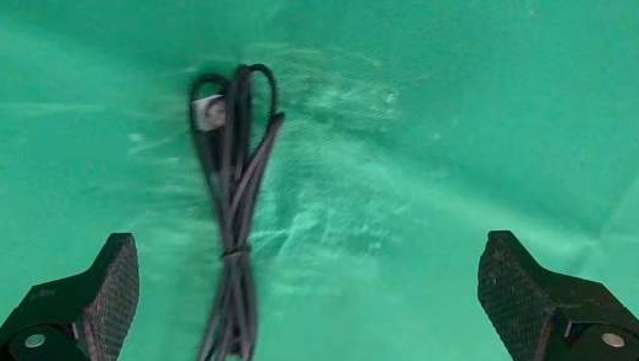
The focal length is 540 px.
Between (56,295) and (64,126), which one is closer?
(56,295)

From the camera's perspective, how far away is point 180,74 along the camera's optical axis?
8.37 inches

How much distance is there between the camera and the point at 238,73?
0.215 meters

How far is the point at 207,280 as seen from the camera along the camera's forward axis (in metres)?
0.236

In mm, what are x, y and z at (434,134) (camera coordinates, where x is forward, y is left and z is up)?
(249, -51, 20)

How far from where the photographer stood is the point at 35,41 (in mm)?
195

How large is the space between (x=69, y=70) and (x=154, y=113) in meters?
0.035

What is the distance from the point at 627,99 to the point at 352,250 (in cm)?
15.1

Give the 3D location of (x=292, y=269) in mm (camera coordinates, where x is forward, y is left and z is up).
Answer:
(246, 13, -41)

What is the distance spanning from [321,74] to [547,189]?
128mm

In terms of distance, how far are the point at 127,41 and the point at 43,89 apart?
0.121 feet

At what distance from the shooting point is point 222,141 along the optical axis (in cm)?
21.7

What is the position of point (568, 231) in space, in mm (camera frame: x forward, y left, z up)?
(282, -126, -26)

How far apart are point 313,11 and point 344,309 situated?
0.447ft

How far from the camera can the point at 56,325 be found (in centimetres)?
10.0

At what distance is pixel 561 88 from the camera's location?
0.260 m

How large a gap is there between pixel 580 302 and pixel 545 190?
6.64 inches

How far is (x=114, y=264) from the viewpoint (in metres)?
0.123

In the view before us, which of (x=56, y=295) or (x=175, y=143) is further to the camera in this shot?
(x=175, y=143)

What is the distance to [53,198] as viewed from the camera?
0.211 m

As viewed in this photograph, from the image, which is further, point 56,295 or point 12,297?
point 12,297
